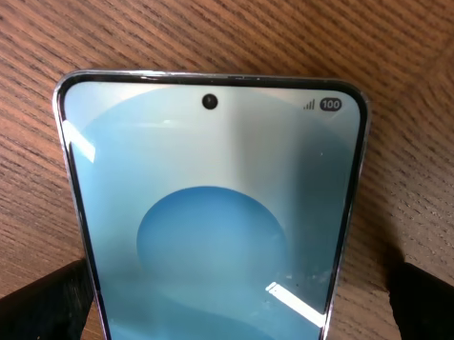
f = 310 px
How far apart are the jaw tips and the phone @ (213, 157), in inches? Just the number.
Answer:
1.6
